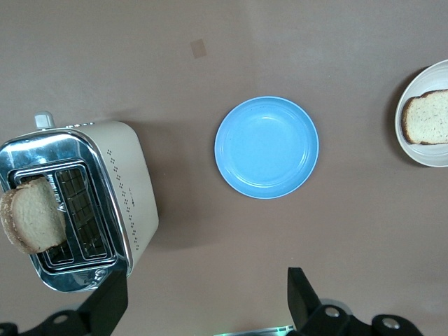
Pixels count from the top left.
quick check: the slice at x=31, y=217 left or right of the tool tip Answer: left
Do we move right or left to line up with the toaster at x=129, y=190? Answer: left
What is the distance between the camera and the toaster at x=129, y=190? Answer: 44.0 cm
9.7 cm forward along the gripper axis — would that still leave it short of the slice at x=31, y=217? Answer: yes
